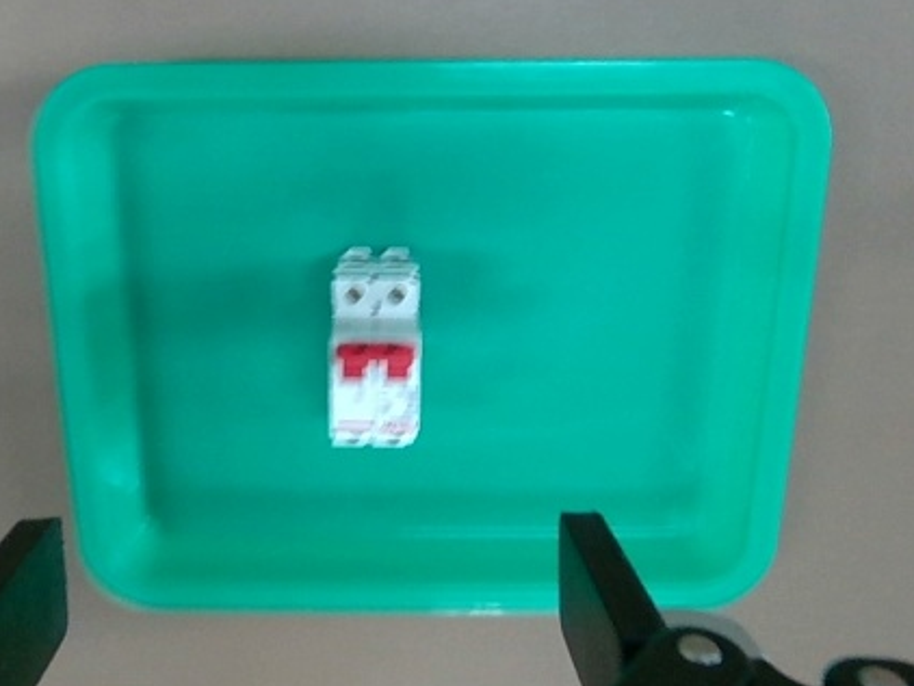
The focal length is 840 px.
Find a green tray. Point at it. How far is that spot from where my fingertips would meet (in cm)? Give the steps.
Where the fingertips would meet: pixel (311, 529), depth ~ 16.4 cm
Green tray: pixel (605, 219), depth ~ 38.2 cm
Ahead = object depth - fingertip depth = 38.2 - 16.4 = 21.8 cm
Right of the fingertips ~ 11.9 cm
Down from the fingertips ~ -6.2 cm
Straight-line distance = sqrt(ahead**2 + right**2 + down**2) = sqrt(21.8**2 + 11.9**2 + (-6.2)**2) = 25.6 cm
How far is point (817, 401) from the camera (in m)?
0.403
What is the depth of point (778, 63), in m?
0.336
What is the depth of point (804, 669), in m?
0.444
